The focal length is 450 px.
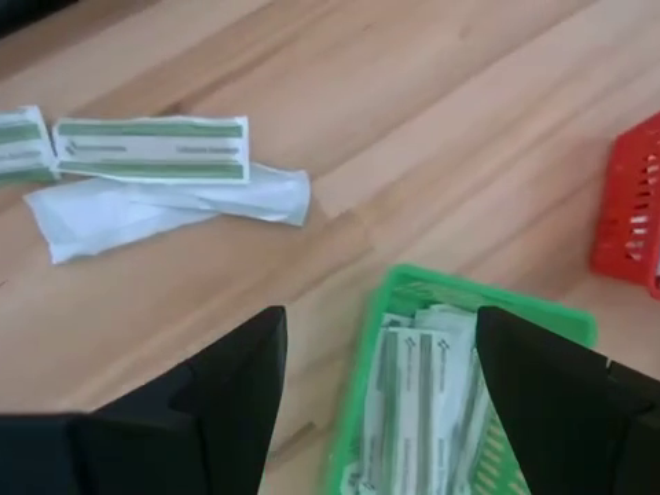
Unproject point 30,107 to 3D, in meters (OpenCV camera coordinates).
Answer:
(-0.134, -0.063, 0.204)

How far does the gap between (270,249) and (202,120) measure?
7.1 cm

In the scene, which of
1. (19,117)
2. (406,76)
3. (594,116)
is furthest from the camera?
(594,116)

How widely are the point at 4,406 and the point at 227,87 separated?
18.4 centimetres

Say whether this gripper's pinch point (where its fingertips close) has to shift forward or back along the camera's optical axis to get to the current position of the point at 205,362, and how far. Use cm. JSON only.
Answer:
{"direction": "back", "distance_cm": 3.4}

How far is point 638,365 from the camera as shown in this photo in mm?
284

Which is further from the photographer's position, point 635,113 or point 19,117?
point 635,113

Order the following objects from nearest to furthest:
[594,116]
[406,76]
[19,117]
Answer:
[19,117] < [406,76] < [594,116]

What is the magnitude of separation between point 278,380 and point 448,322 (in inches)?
6.60

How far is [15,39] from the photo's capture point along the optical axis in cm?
20.5

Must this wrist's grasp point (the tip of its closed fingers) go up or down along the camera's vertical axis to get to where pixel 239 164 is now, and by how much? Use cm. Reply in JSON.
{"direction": "up", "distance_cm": 6.0}

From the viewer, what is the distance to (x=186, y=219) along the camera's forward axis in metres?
0.22

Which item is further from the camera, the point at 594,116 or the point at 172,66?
the point at 594,116

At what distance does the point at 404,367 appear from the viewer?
0.765ft

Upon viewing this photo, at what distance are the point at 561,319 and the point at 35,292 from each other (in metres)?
0.25

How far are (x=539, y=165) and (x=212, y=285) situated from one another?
0.20 metres

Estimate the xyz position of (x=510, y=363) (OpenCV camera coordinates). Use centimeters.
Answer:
(3.6, 2.3, 8.8)

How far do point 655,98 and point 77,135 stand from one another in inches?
13.37

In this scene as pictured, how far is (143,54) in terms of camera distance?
0.706 ft

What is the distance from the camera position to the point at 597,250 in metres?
0.27

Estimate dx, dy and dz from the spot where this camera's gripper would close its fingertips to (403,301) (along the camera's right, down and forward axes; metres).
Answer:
(0.026, 0.010, 0.135)

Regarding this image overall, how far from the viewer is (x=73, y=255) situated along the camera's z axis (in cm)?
21.1

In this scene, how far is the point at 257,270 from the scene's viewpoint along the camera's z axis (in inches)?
9.06

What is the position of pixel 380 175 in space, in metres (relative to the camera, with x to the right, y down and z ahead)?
(0.027, -0.039, 0.242)

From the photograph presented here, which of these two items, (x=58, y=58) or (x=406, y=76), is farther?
(x=406, y=76)

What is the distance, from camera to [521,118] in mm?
261

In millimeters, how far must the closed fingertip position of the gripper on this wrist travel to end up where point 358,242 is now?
133
